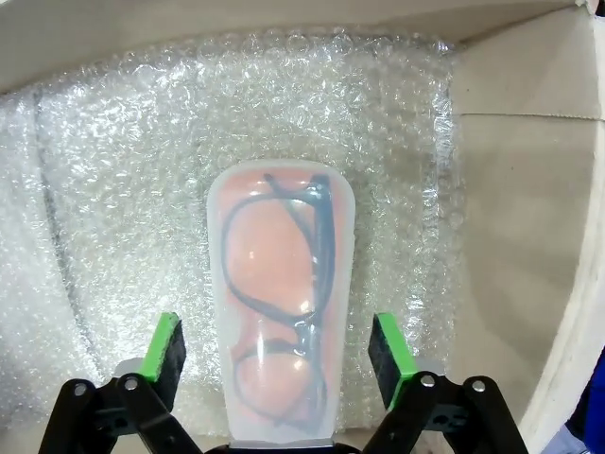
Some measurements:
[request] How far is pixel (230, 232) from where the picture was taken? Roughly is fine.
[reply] Approximately 6 in.
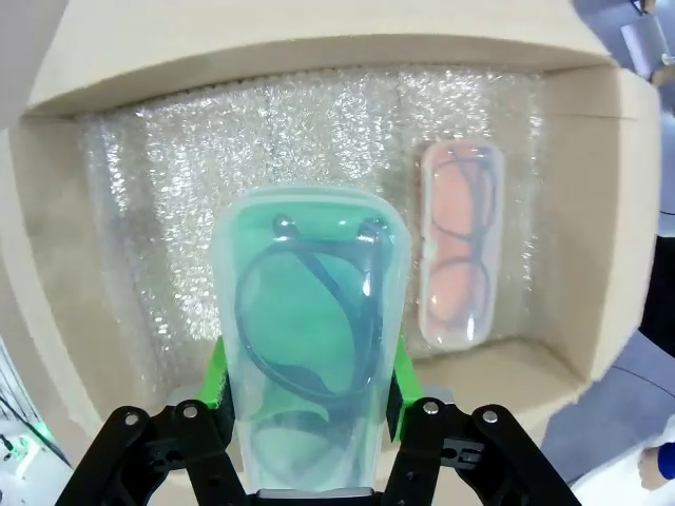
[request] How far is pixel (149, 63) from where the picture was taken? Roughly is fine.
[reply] Approximately 6 in.
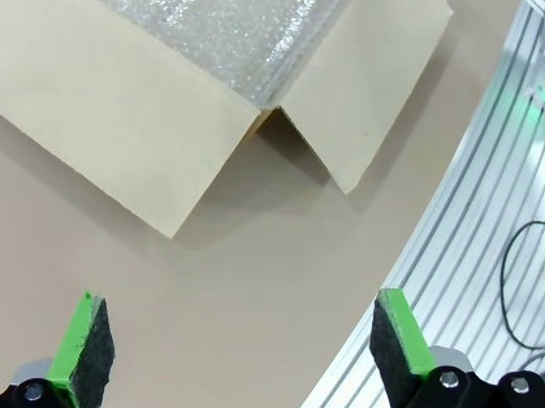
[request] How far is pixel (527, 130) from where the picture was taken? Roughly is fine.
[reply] Approximately 27 in.
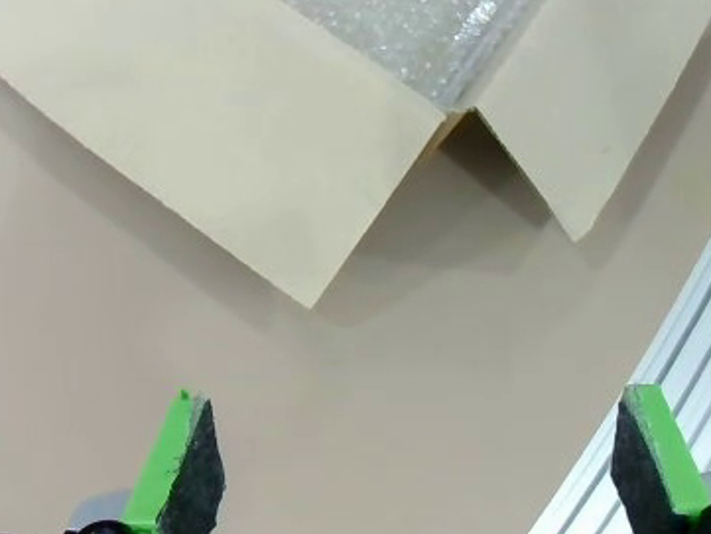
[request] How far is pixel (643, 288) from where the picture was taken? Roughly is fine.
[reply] Approximately 17 in.
